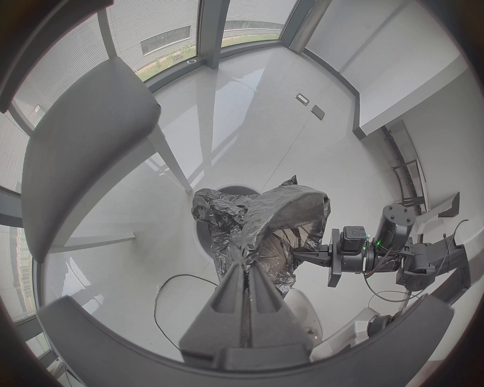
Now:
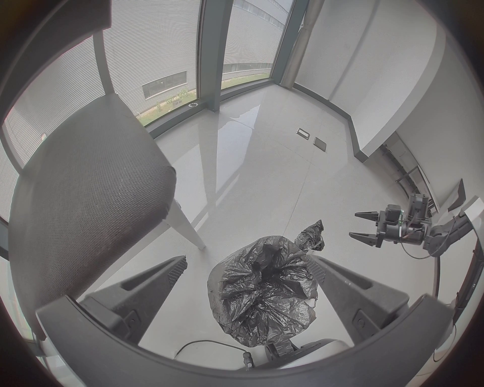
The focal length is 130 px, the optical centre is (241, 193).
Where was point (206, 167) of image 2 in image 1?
[200, 120]
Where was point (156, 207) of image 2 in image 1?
[148, 123]
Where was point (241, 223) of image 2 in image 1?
[226, 172]
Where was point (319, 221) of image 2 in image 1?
[294, 177]
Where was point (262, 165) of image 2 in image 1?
[254, 123]
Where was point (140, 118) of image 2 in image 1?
[138, 74]
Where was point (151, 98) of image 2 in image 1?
[150, 54]
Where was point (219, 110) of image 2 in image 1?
[218, 68]
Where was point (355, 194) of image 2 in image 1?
[344, 167]
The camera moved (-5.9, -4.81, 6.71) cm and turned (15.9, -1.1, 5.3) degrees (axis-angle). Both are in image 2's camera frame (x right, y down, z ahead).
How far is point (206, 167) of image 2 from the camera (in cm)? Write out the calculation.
Match in image 1: (200, 120)
Lens distortion: too large to triangulate
Depth by eye: about 64.0 cm
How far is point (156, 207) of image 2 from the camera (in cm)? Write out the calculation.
Match in image 1: (148, 123)
Lens distortion: too large to triangulate
Depth by eye: about 8.3 cm
